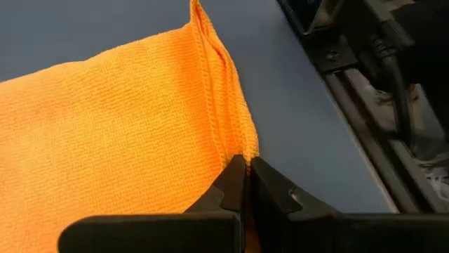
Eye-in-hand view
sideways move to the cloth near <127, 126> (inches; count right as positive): -2.5
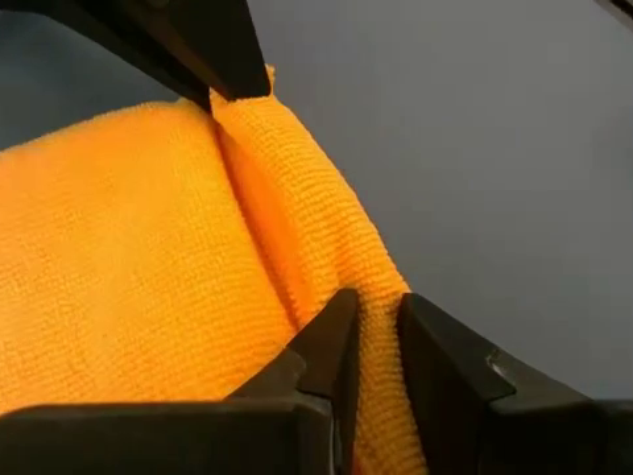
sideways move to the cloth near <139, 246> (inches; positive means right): -2.7
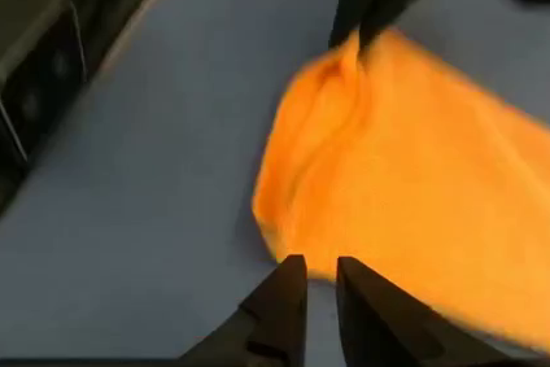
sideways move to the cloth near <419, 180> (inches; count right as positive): 2.7
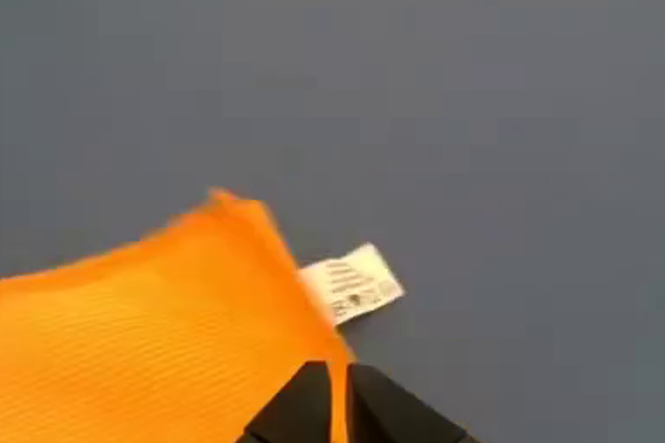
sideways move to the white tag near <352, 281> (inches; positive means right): 0.5
